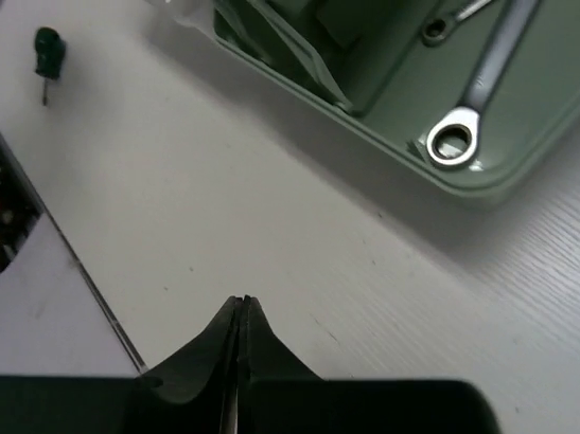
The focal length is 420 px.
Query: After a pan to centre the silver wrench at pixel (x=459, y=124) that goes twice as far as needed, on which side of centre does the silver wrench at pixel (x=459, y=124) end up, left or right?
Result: left
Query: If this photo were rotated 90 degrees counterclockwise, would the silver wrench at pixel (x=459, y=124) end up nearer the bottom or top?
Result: top
